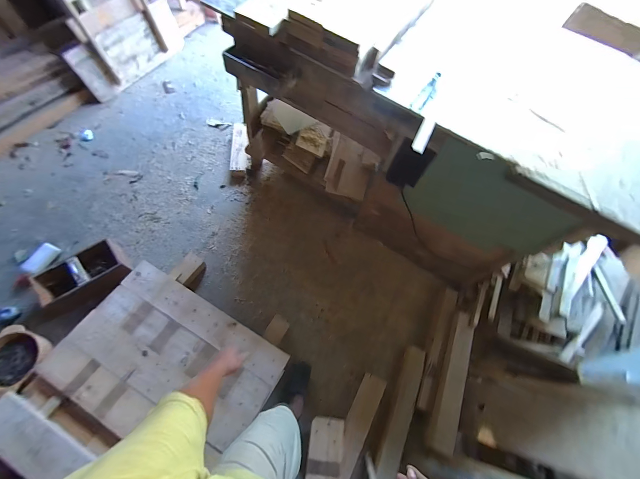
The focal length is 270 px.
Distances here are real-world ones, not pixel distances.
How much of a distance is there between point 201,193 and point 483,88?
1.513 meters

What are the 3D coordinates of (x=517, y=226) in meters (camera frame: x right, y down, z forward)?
(0.801, -0.051, 1.106)

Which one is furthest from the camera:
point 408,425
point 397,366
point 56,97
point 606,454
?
point 56,97

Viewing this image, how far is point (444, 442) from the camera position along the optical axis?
1150 millimetres

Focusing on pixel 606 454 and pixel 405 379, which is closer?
pixel 606 454

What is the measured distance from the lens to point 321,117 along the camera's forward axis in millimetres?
1188

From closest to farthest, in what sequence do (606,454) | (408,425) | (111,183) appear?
(606,454), (408,425), (111,183)

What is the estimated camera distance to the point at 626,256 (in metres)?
1.602

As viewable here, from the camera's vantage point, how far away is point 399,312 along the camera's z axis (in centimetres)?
145.5

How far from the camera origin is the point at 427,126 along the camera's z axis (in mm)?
871

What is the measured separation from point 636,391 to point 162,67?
11.054 ft

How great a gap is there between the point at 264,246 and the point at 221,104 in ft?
4.003

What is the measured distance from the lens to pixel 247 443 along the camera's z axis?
618 millimetres

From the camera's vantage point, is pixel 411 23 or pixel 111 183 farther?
pixel 111 183

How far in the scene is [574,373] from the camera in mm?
1133

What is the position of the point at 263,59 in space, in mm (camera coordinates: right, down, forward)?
(-226, -722, 1090)

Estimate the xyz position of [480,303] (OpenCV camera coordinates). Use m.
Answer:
(0.824, 0.331, 1.402)

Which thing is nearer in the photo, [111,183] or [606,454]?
[606,454]

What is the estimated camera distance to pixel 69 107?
1.903 m

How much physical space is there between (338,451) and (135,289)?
44.97 inches

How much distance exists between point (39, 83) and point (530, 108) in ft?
9.122

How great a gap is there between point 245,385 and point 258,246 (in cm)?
71.3

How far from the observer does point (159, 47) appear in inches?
85.91
